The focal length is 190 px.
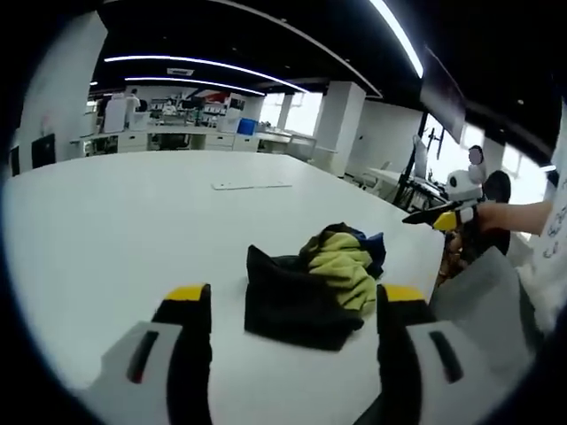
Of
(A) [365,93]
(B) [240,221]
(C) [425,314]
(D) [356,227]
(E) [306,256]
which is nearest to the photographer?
(C) [425,314]

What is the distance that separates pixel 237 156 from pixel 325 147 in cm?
390.2

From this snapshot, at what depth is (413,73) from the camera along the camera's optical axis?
2354mm

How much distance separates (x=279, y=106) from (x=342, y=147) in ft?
8.97

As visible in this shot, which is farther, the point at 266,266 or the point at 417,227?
the point at 417,227

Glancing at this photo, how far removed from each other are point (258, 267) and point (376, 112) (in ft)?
18.59

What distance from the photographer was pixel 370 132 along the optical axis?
15.512ft

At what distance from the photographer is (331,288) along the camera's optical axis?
0.741 feet

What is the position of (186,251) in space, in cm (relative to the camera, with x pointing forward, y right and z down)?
(26.4, -17.2, 7.2)

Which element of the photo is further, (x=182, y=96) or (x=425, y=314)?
(x=182, y=96)

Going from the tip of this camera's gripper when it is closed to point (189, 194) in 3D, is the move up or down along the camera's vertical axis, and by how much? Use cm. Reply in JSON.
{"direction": "up", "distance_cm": 8.5}

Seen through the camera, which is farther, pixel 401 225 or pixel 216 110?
pixel 216 110

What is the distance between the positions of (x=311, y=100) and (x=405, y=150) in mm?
3279

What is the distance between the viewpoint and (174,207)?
370mm

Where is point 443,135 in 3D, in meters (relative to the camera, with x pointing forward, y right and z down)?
(1.238, 1.458, -0.694)

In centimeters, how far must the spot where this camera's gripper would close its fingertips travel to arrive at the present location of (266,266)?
10.8

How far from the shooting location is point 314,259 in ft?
0.84

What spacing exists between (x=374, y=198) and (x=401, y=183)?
0.982ft

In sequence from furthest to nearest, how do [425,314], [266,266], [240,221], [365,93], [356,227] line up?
[365,93] → [356,227] → [240,221] → [266,266] → [425,314]

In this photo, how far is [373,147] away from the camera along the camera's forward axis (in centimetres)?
473.8

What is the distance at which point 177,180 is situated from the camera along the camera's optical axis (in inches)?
20.23

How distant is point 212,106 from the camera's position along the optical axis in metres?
5.22

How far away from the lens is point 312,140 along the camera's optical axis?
9.453 feet

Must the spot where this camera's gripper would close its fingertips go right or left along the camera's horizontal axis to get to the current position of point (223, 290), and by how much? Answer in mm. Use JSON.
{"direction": "left", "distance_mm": 88}

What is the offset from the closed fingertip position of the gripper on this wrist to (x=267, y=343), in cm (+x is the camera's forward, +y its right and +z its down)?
(3.9, -2.5, 10.1)

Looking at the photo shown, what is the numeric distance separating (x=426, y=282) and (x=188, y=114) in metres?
6.57

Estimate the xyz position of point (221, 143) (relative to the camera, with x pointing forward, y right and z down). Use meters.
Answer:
(2.280, -0.937, -0.852)
